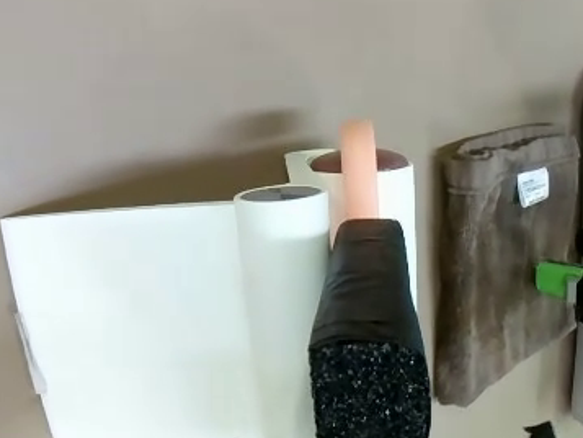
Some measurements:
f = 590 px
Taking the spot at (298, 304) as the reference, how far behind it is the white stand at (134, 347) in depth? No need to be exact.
3 cm
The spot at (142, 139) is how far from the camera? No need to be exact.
22 cm
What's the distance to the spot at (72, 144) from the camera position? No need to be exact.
20 cm
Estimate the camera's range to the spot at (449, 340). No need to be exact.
35 cm
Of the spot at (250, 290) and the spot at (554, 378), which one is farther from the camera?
the spot at (554, 378)
